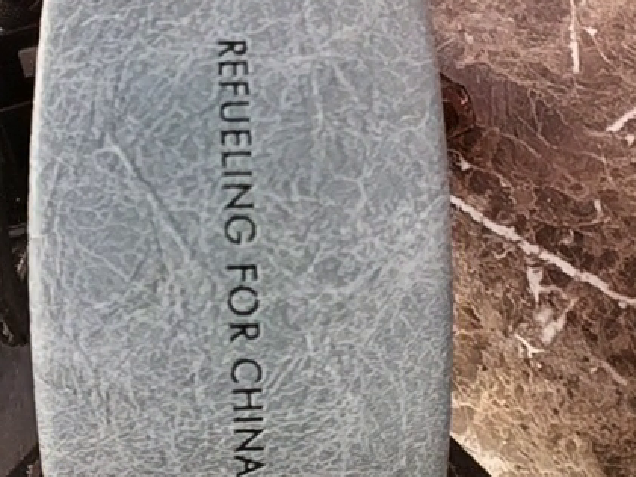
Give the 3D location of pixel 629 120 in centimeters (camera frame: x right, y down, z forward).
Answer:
(19.1, -6.7, 27.2)

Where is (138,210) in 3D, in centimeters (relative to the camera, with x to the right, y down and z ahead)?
(-2.5, -0.4, 7.0)

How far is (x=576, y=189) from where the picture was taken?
10.83 inches

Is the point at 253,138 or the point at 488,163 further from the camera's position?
the point at 488,163

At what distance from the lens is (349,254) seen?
7.6 cm

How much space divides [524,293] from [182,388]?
23.5 cm

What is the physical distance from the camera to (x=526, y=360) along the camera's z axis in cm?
24.8

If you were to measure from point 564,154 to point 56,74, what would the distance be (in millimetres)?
292

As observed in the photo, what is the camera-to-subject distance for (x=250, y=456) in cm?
7.2

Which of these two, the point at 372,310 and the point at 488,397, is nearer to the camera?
the point at 372,310

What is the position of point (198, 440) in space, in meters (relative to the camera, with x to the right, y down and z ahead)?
(-0.017, 0.030, 0.071)

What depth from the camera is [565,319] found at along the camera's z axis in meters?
0.25

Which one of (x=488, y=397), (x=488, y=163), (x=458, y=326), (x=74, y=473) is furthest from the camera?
(x=488, y=163)

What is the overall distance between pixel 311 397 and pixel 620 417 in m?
0.21

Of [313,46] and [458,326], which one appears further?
[458,326]

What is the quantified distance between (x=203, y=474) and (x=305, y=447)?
1.6cm

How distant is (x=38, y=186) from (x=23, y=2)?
158mm

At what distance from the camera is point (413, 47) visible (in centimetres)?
7.9

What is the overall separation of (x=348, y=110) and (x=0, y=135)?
0.307 ft

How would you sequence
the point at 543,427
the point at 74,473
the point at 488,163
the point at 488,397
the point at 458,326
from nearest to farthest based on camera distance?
the point at 74,473 < the point at 543,427 < the point at 488,397 < the point at 458,326 < the point at 488,163

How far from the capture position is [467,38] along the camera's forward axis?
37.9 cm

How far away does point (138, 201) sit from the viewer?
70mm

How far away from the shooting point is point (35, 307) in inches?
2.70
